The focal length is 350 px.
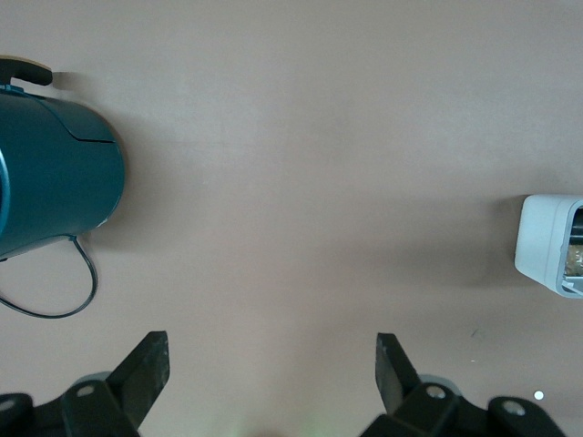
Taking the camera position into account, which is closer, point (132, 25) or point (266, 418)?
point (132, 25)

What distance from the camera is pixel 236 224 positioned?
2.064ft

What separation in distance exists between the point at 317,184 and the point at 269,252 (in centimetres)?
14.9

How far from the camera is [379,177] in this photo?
0.611 meters

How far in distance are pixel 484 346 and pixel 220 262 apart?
1.699 feet

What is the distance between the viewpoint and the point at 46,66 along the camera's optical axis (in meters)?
0.589

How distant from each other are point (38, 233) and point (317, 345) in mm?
483

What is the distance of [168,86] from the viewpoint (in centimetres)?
59.2

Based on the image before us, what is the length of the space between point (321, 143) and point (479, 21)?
0.320m

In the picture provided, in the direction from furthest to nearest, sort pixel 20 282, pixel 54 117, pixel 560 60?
pixel 20 282
pixel 560 60
pixel 54 117

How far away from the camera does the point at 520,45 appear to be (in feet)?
1.874

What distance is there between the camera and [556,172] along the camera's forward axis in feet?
1.980

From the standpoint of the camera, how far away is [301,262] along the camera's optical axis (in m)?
0.639

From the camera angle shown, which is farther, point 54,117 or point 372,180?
point 372,180

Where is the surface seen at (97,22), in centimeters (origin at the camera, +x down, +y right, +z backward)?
(-33.0, -32.5, -57.7)

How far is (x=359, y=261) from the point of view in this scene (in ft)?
2.089

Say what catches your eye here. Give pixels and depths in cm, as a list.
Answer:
- bin (547, 242): 54.4 cm

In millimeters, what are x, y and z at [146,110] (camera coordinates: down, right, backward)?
(-191, -253, -599)
